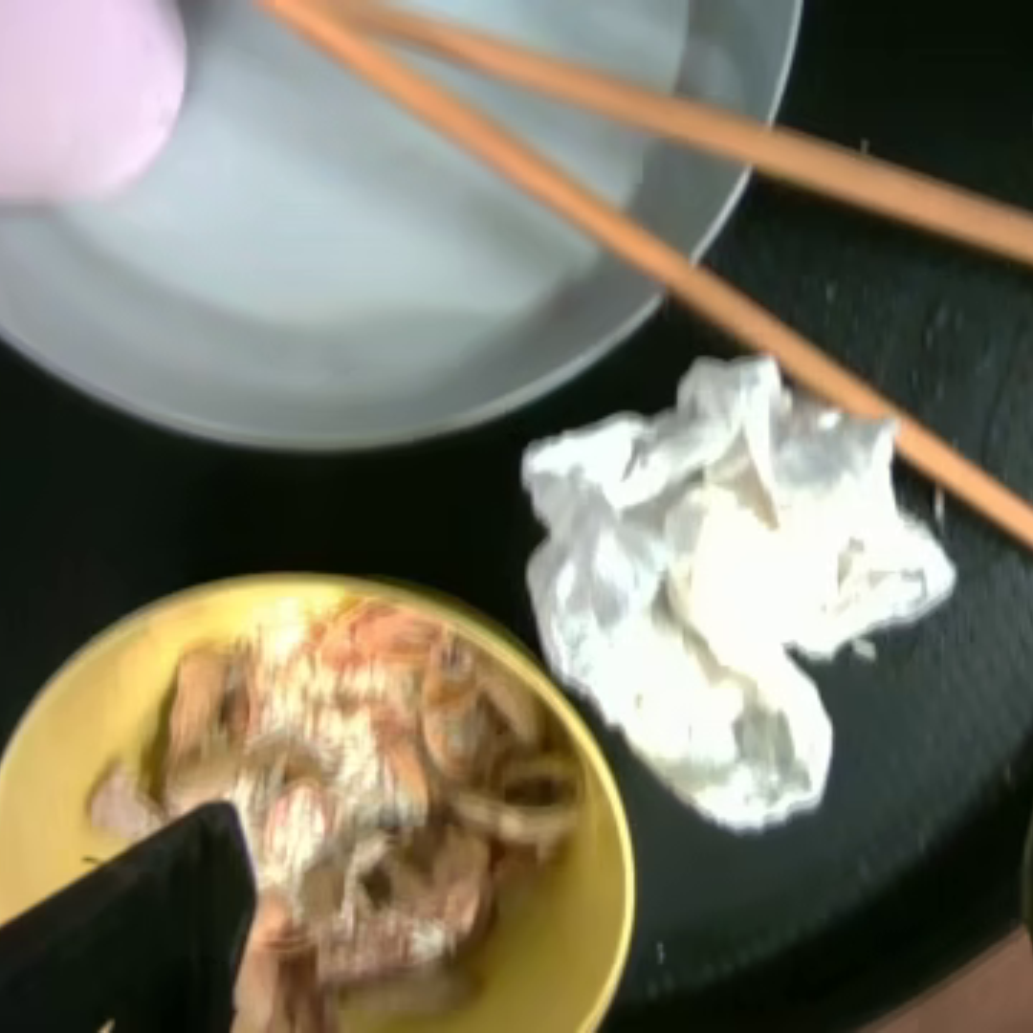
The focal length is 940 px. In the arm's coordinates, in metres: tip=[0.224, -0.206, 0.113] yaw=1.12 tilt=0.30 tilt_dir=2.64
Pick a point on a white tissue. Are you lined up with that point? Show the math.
White tissue: at (736, 549)
Going straight down, the gripper lands at: (632, 637)
Gap right in the image ≈ 0.019 m
Gap up in the image ≈ 0.015 m
Image right, in the arm's axes = (cos(yaw), sin(yaw)) = (cos(1.12), sin(1.12)) = (0.436, 0.900)
Image up, in the arm's axes = (-sin(yaw), cos(yaw)) = (-0.900, 0.436)
Move = gap right × image right + gap up × image up = 0.019 × (0.436, 0.900) + 0.015 × (-0.900, 0.436) = (-0.005, 0.024) m
New position = tip + move = (0.224, -0.206) + (-0.005, 0.024) = (0.219, -0.182) m
Distance to move = √((-0.005)² + 0.024²) = 0.025 m
Lined up (within 0.02 m)? 0.025 ≥ 0.02, so no
